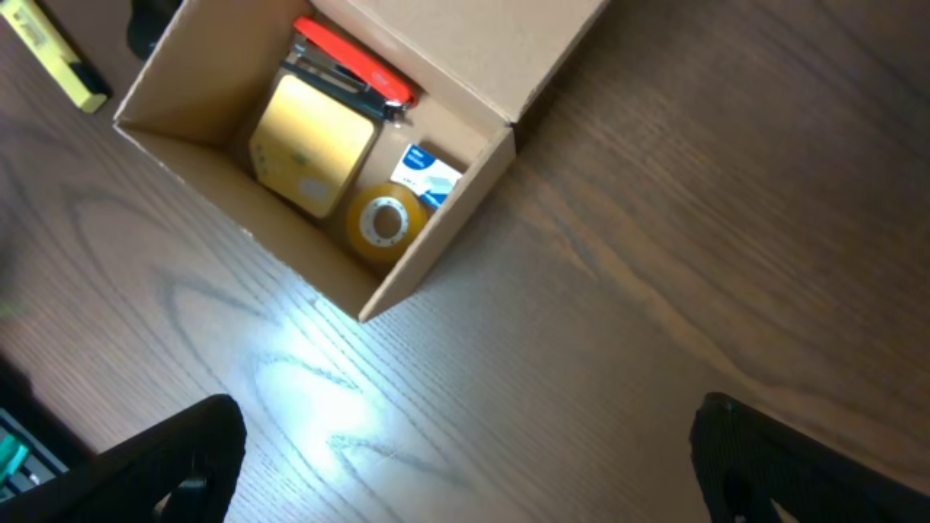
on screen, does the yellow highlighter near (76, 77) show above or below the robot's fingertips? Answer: above
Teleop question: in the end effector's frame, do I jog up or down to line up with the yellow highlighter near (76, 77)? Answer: up
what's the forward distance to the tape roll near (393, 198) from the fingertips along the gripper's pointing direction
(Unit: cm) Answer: 25.0cm
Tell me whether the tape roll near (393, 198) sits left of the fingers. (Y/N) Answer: Y
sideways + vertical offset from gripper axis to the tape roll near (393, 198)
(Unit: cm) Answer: left: 5.0cm; down: 2.8cm
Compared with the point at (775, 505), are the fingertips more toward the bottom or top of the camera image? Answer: top
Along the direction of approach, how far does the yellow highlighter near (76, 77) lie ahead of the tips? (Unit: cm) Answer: 31.8cm
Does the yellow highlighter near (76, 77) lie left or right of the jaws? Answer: left
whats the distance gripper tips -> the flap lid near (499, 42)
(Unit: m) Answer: 0.202m
